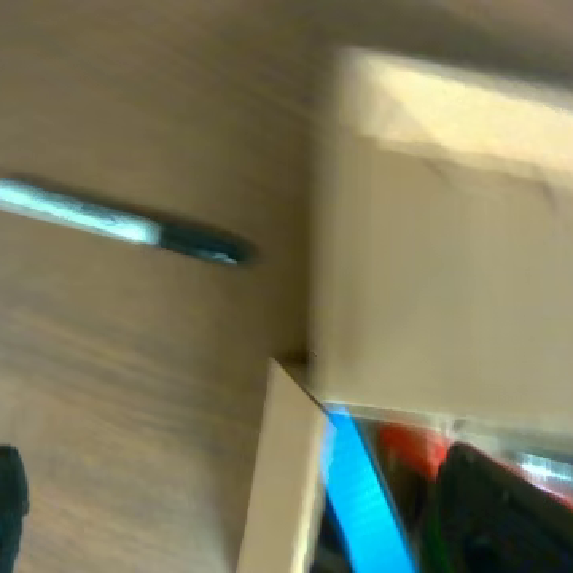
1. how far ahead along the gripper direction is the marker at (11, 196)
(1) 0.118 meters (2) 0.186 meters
2
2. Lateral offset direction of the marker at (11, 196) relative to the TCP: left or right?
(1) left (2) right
1
